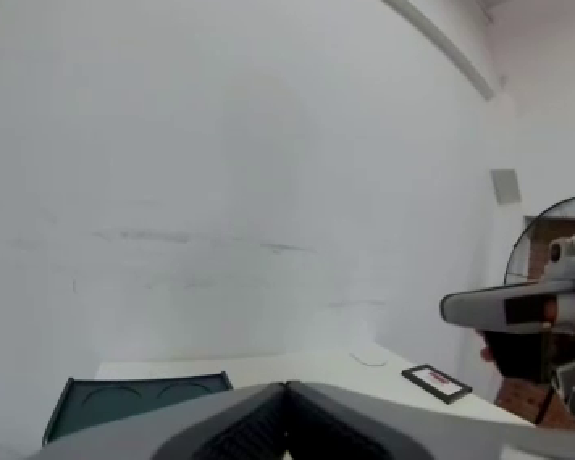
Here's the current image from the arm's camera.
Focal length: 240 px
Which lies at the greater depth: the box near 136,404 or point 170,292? point 170,292
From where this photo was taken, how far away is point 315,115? roughly 63.2 centimeters
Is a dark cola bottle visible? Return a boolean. false
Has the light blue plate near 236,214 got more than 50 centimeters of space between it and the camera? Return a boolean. not found
